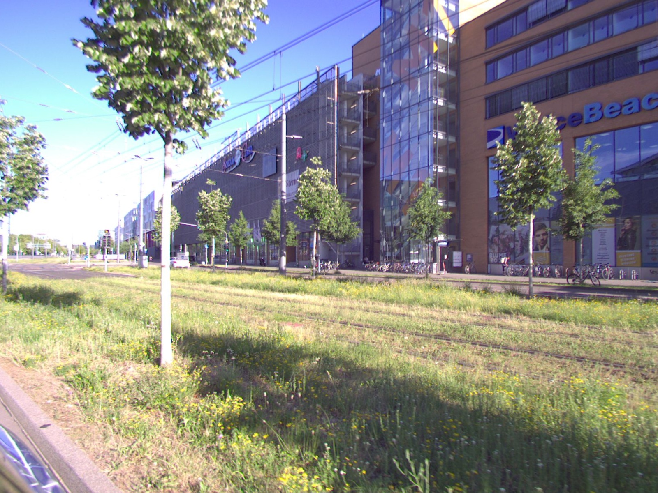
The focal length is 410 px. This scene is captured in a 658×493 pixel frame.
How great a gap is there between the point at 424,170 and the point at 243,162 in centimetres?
4389

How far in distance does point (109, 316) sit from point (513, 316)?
9909 millimetres

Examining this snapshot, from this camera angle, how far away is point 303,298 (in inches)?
590

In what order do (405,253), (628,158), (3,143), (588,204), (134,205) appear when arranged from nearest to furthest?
(3,143), (588,204), (628,158), (405,253), (134,205)

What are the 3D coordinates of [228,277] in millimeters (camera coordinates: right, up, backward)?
(-6235, -1882, -25618)

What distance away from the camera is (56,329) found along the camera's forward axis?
7477 mm

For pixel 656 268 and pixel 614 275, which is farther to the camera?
pixel 614 275

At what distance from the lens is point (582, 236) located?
22.4 metres

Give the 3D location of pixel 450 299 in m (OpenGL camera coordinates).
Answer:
(3.90, -1.63, -12.96)

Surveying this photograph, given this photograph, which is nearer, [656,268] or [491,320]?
[491,320]

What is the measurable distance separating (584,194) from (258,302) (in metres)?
18.4

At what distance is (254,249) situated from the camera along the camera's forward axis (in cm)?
7104

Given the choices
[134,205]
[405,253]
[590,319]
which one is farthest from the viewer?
[134,205]

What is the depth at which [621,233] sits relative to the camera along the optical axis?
28.1 m

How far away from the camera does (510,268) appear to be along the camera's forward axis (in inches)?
1286

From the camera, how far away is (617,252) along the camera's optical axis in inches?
1112

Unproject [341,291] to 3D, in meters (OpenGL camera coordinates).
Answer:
(0.53, -1.72, -16.06)

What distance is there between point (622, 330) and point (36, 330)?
11038 millimetres

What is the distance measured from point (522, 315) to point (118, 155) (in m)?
17.1

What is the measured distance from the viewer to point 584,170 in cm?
2183

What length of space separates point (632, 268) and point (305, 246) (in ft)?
120

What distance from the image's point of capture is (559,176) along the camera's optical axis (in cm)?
1285

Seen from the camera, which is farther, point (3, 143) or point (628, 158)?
point (628, 158)
